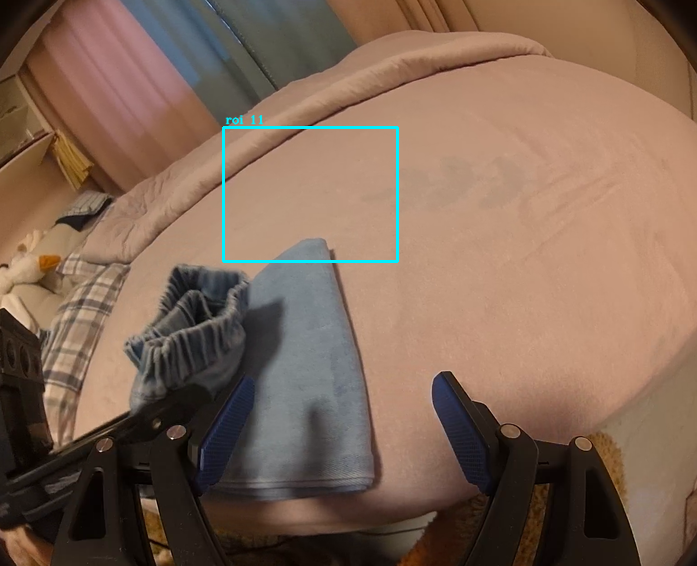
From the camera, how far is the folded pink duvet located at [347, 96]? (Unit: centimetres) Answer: 53.7
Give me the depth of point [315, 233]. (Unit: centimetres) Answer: 27.5
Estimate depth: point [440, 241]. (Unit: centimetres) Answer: 19.1
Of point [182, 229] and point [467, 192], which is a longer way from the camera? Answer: point [182, 229]
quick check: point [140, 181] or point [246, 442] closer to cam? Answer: point [246, 442]
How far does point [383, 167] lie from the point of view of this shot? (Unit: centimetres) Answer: 30.0
